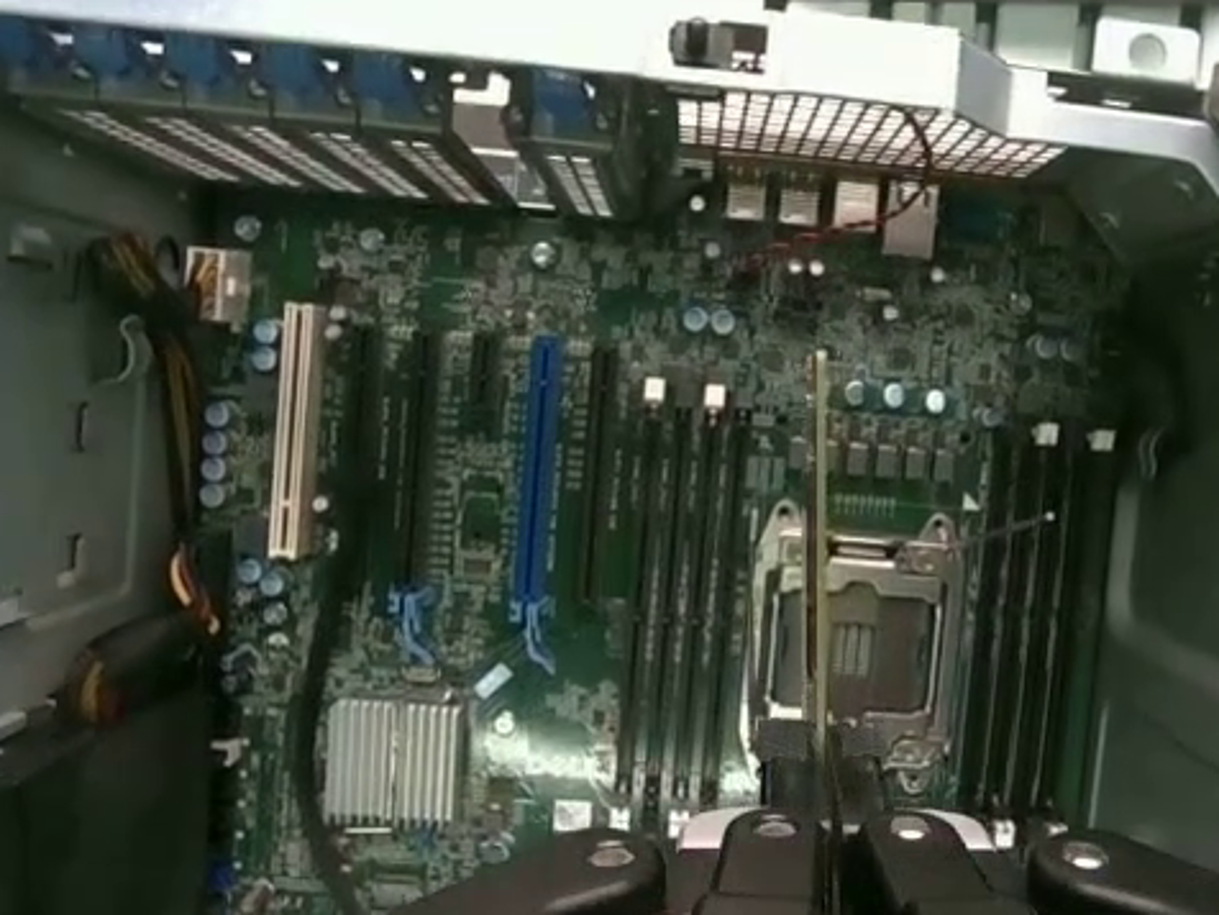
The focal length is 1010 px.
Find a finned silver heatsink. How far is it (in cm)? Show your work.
Position in the image: (393, 754)
Edges: (325, 759), (458, 766)
Size in the image = √((458 - 325)² + (766 - 759)²) = 133 px
Physical size ≈ 4.6 cm
Depth = focal length · physical size / size in the image = 1010 · 4.6 / 133 = 34.9 cm
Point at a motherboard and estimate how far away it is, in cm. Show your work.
Position in the image: (513, 452)
Edges: (232, 587), (1062, 557)
Size in the image = √((1062 - 232)² + (587 - 557)²) = 831 px
Physical size ≈ 29.2 cm
Depth = focal length · physical size / size in the image = 1010 · 29.2 / 831 = 35.5 cm
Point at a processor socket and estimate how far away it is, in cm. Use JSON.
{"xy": [895, 585], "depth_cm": 35.9}
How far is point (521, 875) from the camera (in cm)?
9.6
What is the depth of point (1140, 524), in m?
0.359
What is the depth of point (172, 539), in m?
0.339
